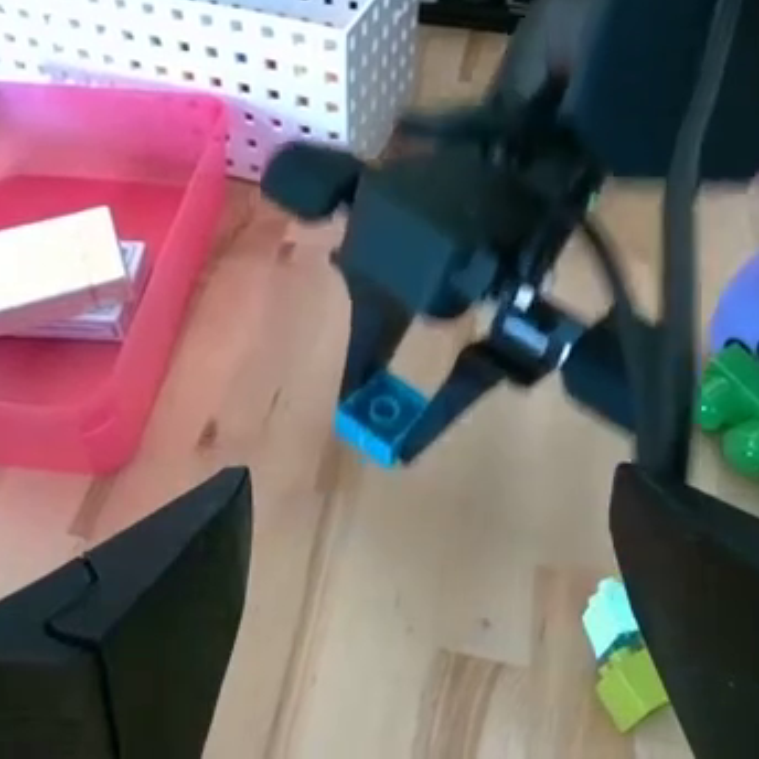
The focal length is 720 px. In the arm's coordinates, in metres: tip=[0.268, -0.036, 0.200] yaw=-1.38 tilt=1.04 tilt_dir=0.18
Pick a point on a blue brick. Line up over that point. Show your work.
Blue brick: at (382, 415)
Spot straight below the gripper: below the picture
Offset right in the picture ≈ -0.002 m
Offset up in the picture ≈ 0.131 m
Picture right, in the arm's axes = (cos(yaw), sin(yaw)) = (cos(-1.38), sin(-1.38)) = (0.190, -0.982)
Picture up, in the arm's axes = (-sin(yaw), cos(yaw)) = (0.982, 0.190)
Move = offset right × picture right + offset up × picture up = -0.002 × (0.190, -0.982) + 0.131 × (0.982, 0.190) = (0.128, 0.027) m
Target = tip + move = (0.268, -0.036) + (0.128, 0.027) = (0.396, -0.009) m
Distance to move = √(0.128² + 0.027²) = 0.131 m
Lined up before moving (within 0.02 m)? 0.131 ≥ 0.02, so no
